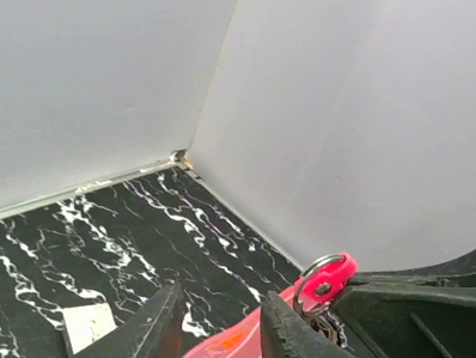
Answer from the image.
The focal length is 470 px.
> Along the direction of approach, how far does the magenta-pink strap lie ahead of the tips? Roughly is fine.
About 12 millimetres, forward only.
> How much left-right adjustment before the fingers are lined up with the magenta-pink strap? Roughly is fine.
That's 3 millimetres right.
